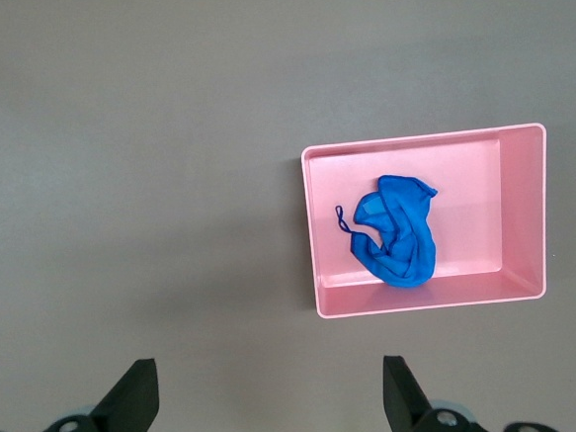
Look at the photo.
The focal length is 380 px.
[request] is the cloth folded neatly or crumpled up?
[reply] crumpled up
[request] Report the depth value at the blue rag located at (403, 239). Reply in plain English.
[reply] I'd say 590 mm.
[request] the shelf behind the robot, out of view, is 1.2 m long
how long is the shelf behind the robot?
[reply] 1.2 m
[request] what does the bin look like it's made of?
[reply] plastic
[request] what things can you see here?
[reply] a pink bin, a blue cloth and gripper fingers
